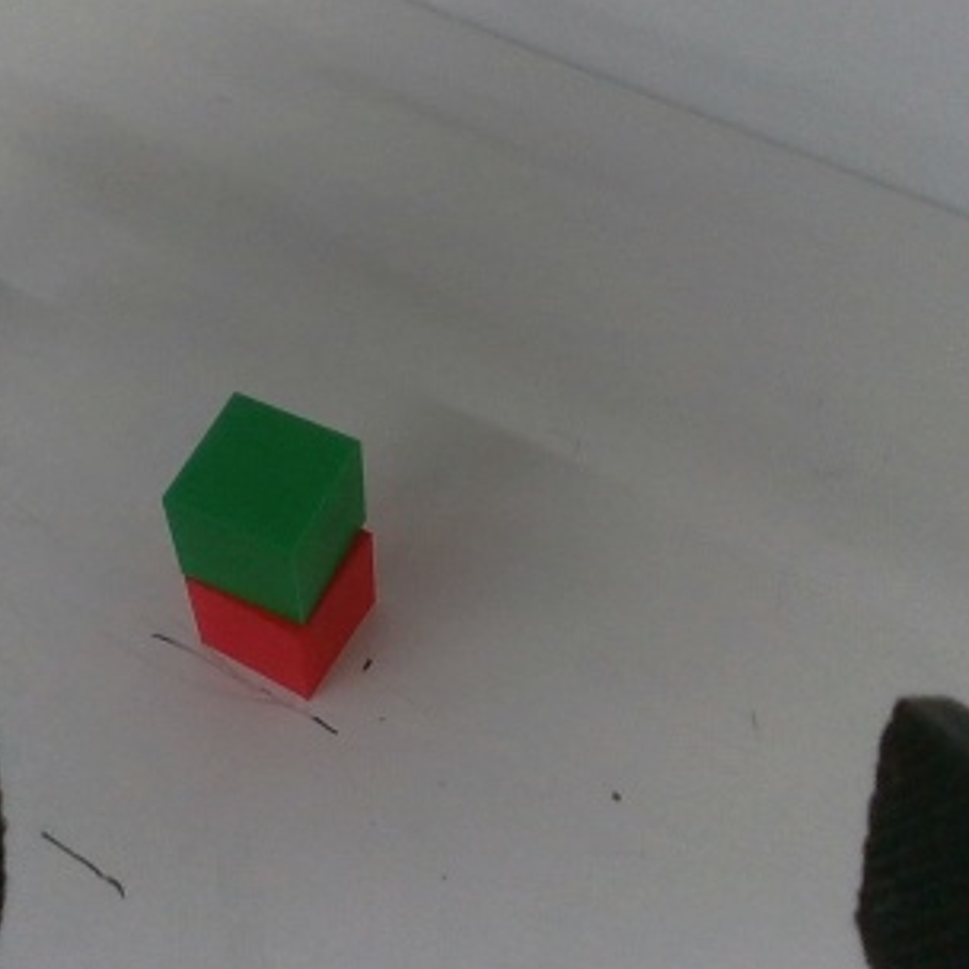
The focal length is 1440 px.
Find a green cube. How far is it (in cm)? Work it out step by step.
Position in the image: (266, 502)
Edges: (229, 591), (302, 417)
Apparent span = √((302 - 229)² + (591 - 417)²) = 189 px
Actual span ≈ 6.7 cm
Depth = focal length · actual span / apparent span = 1440 · 6.7 / 189 = 51.0 cm
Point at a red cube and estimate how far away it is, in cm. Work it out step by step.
Position in the image: (285, 648)
Edges: (214, 649), (370, 603)
Apparent span = √((370 - 214)² + (649 - 603)²) = 163 px
Actual span ≈ 6.2 cm
Depth = focal length · actual span / apparent span = 1440 · 6.2 / 163 = 54.8 cm
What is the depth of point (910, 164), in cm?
67.6
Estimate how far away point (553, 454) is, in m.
0.602
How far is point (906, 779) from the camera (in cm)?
11.0
